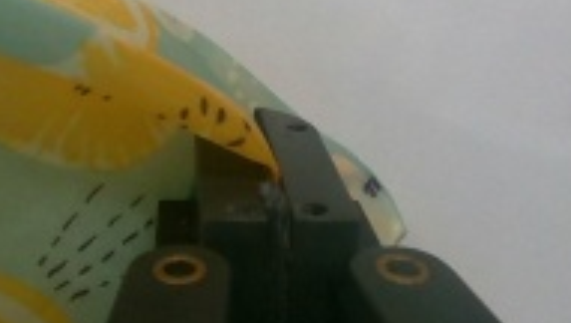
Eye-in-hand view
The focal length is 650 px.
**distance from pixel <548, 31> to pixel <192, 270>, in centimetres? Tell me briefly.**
The distance of pixel <548, 31> from pixel <192, 270> is about 12.1 cm.

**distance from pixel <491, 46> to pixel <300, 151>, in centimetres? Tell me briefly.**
The distance of pixel <491, 46> from pixel <300, 151> is about 7.9 cm.

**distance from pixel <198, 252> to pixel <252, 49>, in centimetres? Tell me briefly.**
The distance of pixel <198, 252> from pixel <252, 49> is about 8.2 cm.

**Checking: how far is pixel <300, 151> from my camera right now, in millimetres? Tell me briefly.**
Pixel <300, 151> sits 97 mm from the camera.

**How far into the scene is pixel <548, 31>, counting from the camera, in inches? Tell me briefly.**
Pixel <548, 31> is at a depth of 6.3 in.

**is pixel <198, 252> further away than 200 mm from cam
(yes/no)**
no

